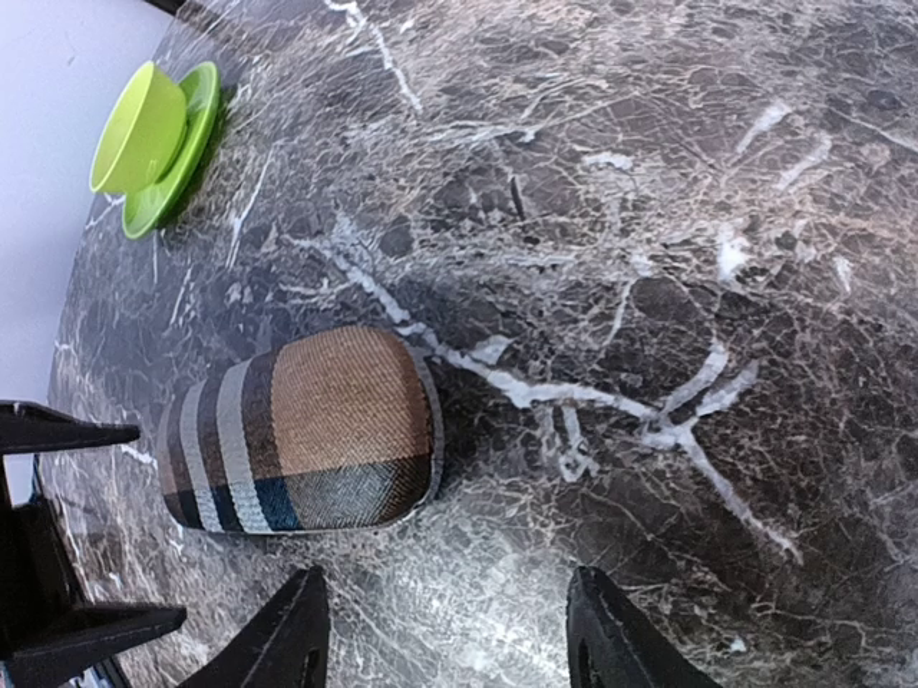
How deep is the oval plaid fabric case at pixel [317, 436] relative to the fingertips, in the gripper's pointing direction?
Still 4.5 centimetres.
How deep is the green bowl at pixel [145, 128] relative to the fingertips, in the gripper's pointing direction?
Still 25.6 centimetres.
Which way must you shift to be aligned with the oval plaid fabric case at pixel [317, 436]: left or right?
Left for the oval plaid fabric case at pixel [317, 436].
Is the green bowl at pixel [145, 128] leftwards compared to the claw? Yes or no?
Yes.
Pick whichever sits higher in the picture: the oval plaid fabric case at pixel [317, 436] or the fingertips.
In the picture, the oval plaid fabric case at pixel [317, 436] appears higher than the fingertips.
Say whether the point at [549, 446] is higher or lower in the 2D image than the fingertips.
In the 2D image, the point at [549, 446] appears higher than the fingertips.
